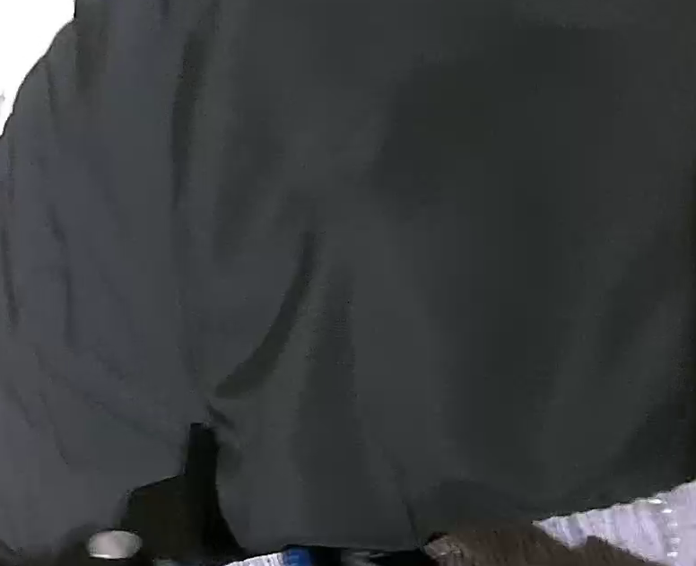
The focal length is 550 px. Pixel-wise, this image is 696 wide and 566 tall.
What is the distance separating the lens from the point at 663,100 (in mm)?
77

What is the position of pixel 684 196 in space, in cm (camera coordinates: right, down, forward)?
(5.3, -1.3, 7.4)

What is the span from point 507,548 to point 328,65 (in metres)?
0.112

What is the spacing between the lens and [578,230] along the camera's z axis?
0.084 metres

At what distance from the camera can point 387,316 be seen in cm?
9.9

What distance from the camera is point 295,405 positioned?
104mm

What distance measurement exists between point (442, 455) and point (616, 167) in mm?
56

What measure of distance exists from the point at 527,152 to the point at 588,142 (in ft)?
0.036

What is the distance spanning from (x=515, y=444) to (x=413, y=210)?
0.044 m

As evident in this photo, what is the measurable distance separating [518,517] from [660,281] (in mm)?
47

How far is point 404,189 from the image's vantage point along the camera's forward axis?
9.6cm

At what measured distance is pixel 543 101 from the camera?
87mm

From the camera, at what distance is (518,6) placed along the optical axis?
0.295 ft

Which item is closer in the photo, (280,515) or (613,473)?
(613,473)

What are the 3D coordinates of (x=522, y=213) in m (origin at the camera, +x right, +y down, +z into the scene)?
(0.029, -0.012, 0.088)

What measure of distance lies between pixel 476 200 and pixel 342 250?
0.088ft

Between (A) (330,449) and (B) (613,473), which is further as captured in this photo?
(A) (330,449)

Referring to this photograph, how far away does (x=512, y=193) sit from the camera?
89 millimetres

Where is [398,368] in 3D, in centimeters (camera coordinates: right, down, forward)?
(0.9, 1.5, 9.8)

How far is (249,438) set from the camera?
111 millimetres
